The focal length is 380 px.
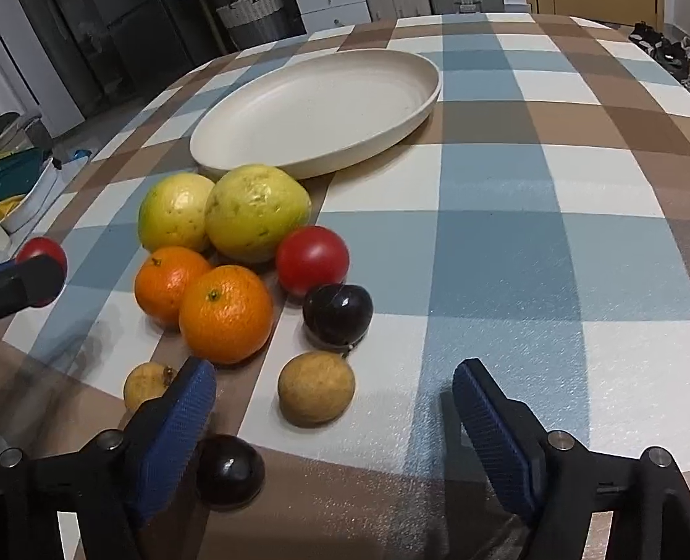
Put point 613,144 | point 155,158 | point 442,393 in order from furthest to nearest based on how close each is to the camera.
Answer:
point 155,158 → point 613,144 → point 442,393

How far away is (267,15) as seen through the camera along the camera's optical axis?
1.668 meters

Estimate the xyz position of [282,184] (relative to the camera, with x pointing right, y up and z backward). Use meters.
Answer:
(-0.028, 0.044, -0.168)

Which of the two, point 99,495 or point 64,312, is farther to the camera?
point 64,312

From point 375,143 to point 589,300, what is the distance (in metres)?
0.140

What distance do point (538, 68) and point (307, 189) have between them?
25.1 centimetres

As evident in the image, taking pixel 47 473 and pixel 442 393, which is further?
pixel 442 393

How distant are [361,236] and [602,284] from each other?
0.395 feet

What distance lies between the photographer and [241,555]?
0.107 metres

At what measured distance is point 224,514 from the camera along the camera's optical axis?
4.67 inches

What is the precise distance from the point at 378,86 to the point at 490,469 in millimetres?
301

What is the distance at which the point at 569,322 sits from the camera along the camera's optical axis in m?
0.135

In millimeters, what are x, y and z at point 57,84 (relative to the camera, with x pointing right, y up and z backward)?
(-2517, 1696, -2276)

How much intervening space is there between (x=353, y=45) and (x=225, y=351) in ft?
1.392

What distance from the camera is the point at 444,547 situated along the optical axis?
0.318 feet

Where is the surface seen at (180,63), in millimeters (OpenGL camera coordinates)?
(-1040, 1371, -1957)

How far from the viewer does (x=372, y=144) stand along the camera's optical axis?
20.5 cm

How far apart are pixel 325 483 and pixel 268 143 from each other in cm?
24.1

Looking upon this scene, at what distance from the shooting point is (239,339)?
0.143 m

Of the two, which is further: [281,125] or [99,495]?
[281,125]

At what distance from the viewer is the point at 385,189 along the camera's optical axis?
0.211 meters

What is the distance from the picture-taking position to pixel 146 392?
13.0 centimetres

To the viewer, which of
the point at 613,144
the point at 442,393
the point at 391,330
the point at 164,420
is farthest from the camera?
the point at 613,144
